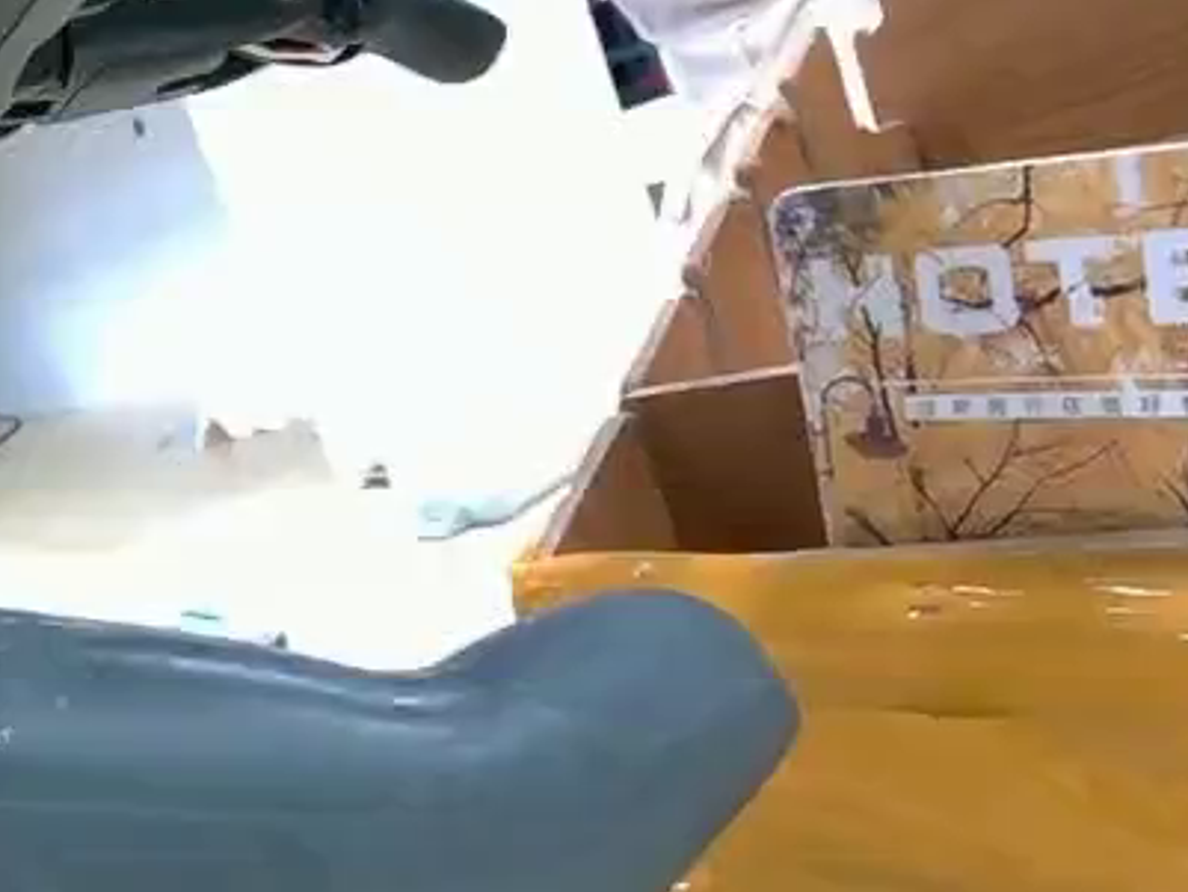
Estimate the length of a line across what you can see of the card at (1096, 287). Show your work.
Actual size ≈ 3.4 cm
Opposite edges: (1088, 154), (1112, 524)
Size in the image = sqrt((1112 - 1088)^2 + (524 - 154)^2) = 371 px
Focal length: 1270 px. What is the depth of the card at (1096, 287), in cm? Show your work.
Distance from the camera = focal length * actual size / size in the image = 1270 * 3.4 / 371 = 11.6 cm
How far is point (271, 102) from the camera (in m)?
0.469
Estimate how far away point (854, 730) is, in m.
0.131
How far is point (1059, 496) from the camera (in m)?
0.118
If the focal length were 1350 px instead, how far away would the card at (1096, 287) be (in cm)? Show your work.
Distance from the camera = focal length * actual size / size in the image = 1350 * 3.4 / 371 = 12.4 cm
